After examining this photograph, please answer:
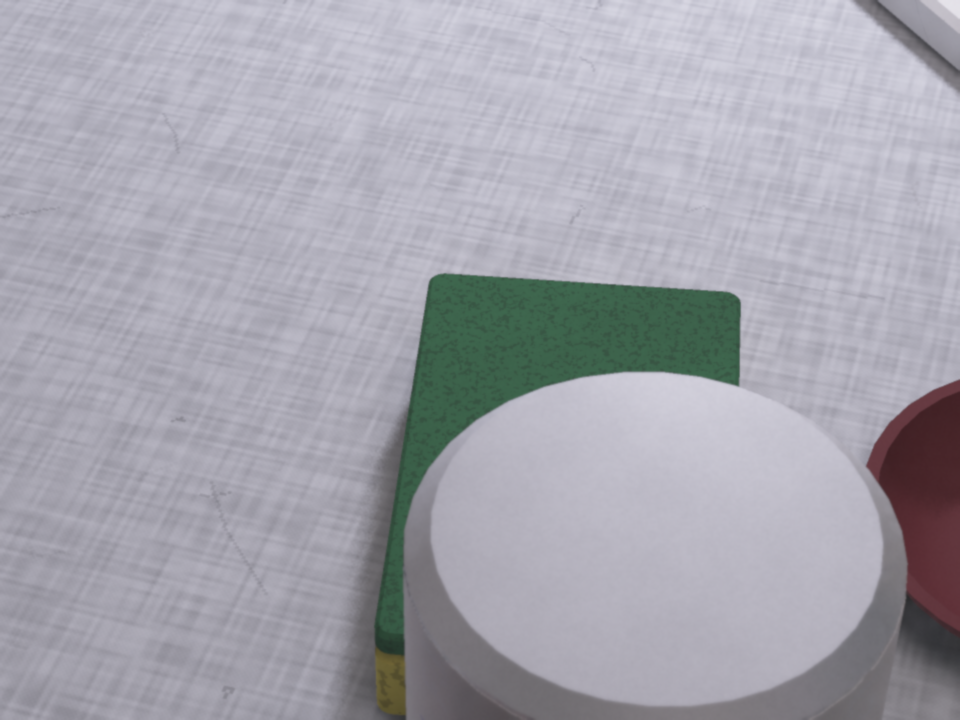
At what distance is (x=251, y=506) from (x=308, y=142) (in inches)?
4.83

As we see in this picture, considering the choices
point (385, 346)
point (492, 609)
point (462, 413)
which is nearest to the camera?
point (492, 609)

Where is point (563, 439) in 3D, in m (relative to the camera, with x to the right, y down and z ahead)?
(0.013, 0.012, 0.365)

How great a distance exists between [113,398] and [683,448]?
0.198m

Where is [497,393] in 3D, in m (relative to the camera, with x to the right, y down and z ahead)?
(0.004, 0.007, 0.494)

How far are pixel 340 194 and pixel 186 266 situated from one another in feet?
0.143

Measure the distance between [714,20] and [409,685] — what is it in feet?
1.015

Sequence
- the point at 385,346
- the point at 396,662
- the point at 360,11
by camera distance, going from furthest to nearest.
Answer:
the point at 360,11 > the point at 385,346 > the point at 396,662

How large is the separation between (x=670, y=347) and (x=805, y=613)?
0.169 metres

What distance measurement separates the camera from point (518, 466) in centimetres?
36.1

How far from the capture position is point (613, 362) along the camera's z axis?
0.501 meters

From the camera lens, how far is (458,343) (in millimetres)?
505

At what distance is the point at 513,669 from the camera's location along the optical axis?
333 millimetres

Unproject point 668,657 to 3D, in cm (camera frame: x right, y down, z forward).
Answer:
(2.6, 4.1, 33.4)

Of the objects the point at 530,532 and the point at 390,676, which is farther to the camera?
the point at 390,676

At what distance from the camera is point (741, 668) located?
33.3 centimetres

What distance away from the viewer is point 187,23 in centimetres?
63.0

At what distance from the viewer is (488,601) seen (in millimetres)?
342

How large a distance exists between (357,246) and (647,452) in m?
0.213

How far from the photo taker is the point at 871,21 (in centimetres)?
63.3

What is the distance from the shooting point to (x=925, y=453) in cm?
50.2

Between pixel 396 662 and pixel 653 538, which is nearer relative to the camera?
pixel 653 538

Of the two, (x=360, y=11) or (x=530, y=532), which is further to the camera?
(x=360, y=11)
